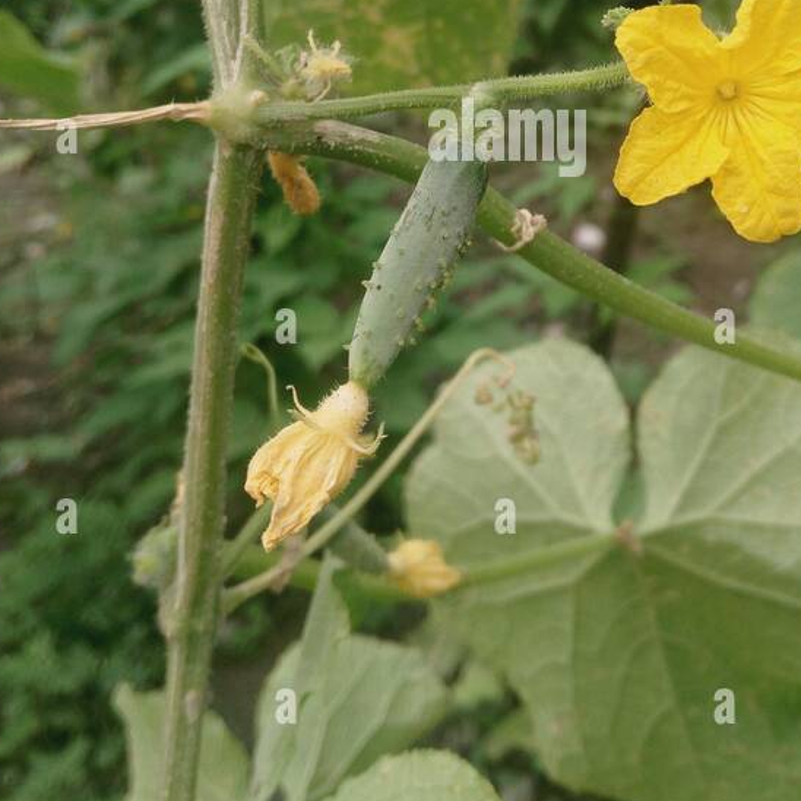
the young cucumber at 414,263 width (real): 1.2 cm
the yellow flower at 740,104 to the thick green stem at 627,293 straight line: 6.4 cm
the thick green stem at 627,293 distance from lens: 37.8 cm
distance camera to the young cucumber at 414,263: 32.8 cm
